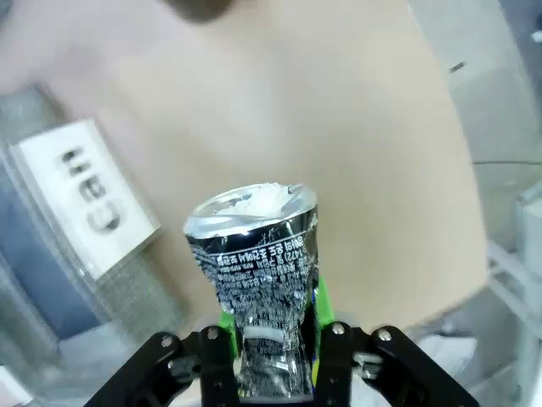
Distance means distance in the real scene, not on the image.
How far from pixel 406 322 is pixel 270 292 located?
0.236 m

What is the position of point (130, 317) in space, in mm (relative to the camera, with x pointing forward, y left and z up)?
(198, 102, -79)

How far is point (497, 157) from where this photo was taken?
1030mm

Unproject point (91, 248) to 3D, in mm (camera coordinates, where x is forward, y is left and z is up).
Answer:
(181, 121, -26)

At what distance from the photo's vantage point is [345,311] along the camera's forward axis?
27.2cm

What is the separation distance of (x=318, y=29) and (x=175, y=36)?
0.105m

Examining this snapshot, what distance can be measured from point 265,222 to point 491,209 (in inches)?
54.73

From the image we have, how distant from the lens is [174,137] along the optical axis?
22.2 centimetres

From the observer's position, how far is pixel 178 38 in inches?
7.73

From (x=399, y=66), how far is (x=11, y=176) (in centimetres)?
28.2

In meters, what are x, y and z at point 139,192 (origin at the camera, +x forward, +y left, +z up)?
(0.236, 0.108, 0.013)

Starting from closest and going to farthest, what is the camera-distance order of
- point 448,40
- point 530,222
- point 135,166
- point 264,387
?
1. point 264,387
2. point 135,166
3. point 448,40
4. point 530,222

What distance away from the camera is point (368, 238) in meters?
0.248

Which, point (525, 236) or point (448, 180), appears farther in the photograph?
point (525, 236)

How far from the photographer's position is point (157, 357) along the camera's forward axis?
0.090 m

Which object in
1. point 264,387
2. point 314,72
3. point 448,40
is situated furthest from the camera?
point 448,40

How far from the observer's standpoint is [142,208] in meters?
0.235

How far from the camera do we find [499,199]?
1088 mm

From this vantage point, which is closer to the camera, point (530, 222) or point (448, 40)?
point (448, 40)

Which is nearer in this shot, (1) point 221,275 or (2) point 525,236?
(1) point 221,275

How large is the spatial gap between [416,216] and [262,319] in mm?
187

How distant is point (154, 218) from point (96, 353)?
184mm

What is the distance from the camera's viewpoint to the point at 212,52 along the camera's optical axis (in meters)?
0.201
